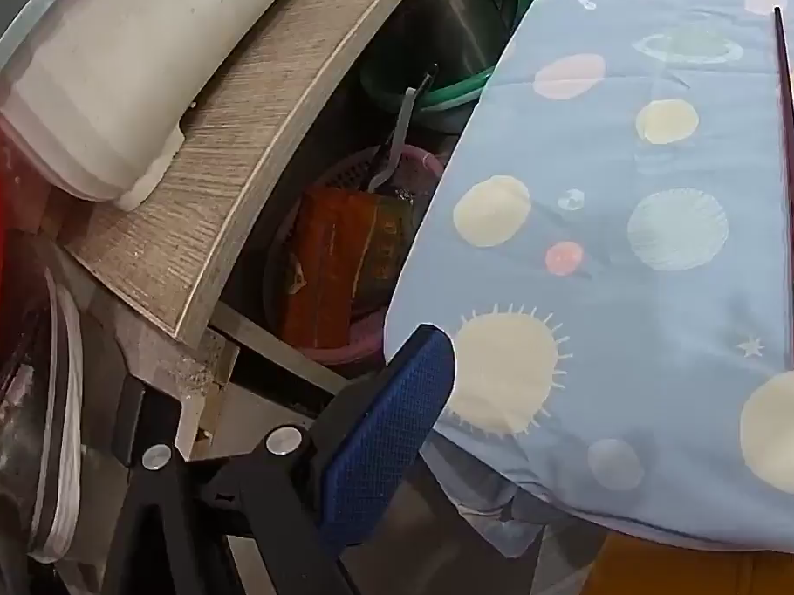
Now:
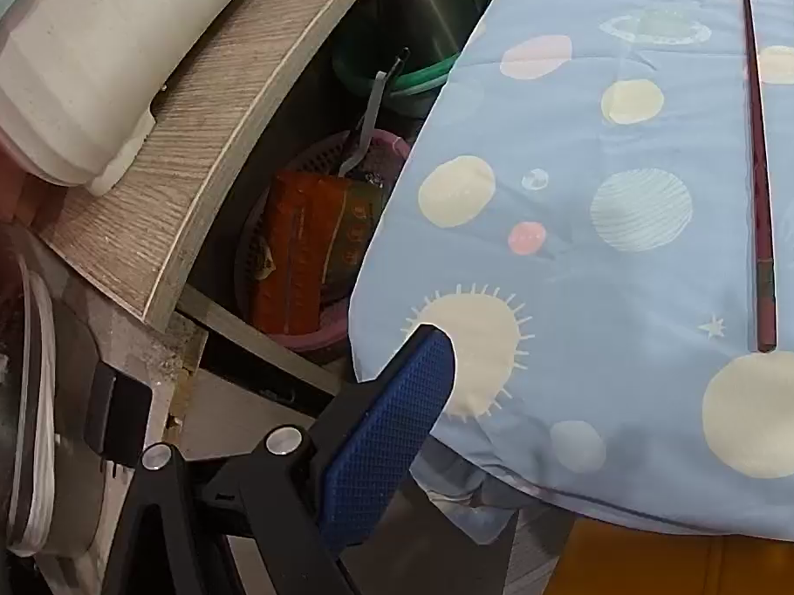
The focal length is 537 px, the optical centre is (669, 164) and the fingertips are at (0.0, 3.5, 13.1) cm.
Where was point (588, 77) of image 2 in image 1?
[622, 96]
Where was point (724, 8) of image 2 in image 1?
[756, 25]
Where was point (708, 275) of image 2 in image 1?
[744, 295]
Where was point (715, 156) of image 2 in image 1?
[750, 176]
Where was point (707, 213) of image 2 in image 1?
[742, 233]
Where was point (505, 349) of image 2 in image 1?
[543, 369]
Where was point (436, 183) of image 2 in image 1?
[472, 202]
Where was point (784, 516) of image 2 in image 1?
out of view
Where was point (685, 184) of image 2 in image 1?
[721, 204]
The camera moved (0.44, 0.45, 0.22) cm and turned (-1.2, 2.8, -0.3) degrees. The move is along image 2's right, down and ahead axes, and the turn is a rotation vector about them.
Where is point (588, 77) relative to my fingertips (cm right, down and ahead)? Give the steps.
Same point in image 1: (622, 96)
Lens distortion: small
Corrected for the turn = (622, 96) rotated by (1.2, -2.8, 0.3) degrees = (596, 84)
Shift in x = 596 − 588 = 8 px, too small to triangulate
Depth by eye ≈ 32.0 cm
Right of the camera = (x − centre x) × depth / focal length = (588 − 669) × 32.0 / 537 = -4.8 cm
Down from the camera = (y − centre y) × depth / focal length = (77 − 164) × 32.0 / 537 = -5.2 cm
Offset = (right, down, depth) − fingertips = (-4.8, -5.2, 32.0) − (0.0, 3.5, 13.1) = (-4.8, -8.7, 18.9) cm
Between the fingers? no
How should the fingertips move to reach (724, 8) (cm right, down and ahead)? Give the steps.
Same point in image 1: (756, 25)
Lens distortion: small
Corrected for the turn = (756, 25) rotated by (1.2, -2.8, 0.3) degrees = (730, 14)
Shift in x = 730 − 724 = 6 px, too small to triangulate
Depth by eye ≈ 34.4 cm
Right of the camera ≈ 3.7 cm
Down from the camera ≈ -10.4 cm
Offset = (right, down, depth) − fingertips = (3.7, -10.4, 34.4) − (0.0, 3.5, 13.1) = (3.7, -13.9, 21.3) cm
Between the fingers? no
